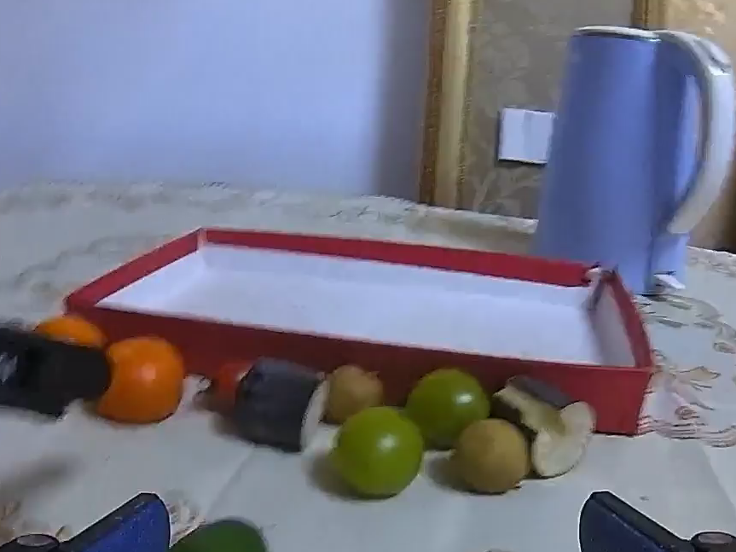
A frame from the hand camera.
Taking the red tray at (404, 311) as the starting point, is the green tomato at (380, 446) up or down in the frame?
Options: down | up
down

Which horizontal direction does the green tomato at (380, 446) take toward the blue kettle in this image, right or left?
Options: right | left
right

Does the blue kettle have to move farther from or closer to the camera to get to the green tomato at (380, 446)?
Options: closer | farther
closer

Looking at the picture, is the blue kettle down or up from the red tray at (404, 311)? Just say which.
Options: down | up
up

